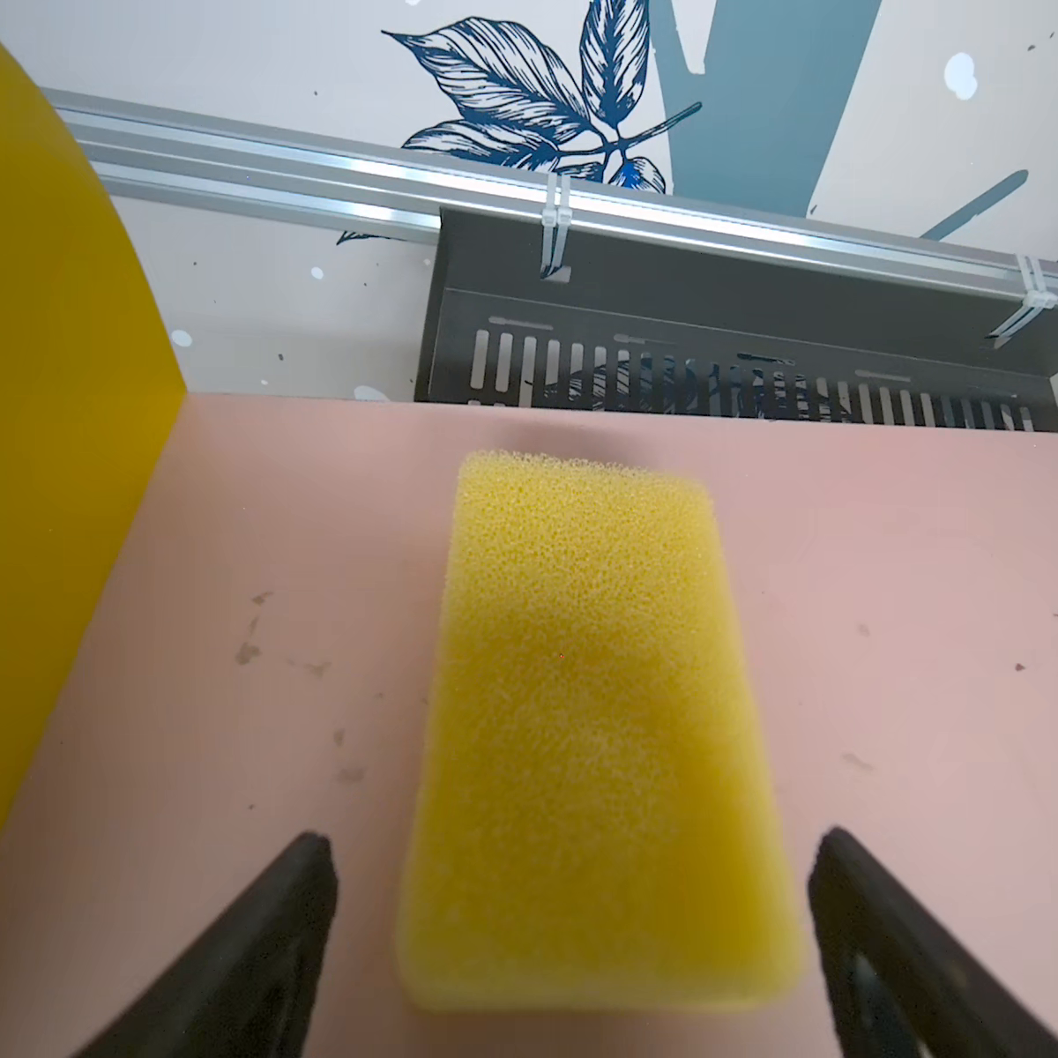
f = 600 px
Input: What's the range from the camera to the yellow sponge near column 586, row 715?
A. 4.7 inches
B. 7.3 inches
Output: A.
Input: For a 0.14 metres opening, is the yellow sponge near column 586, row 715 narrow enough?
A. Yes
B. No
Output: A.
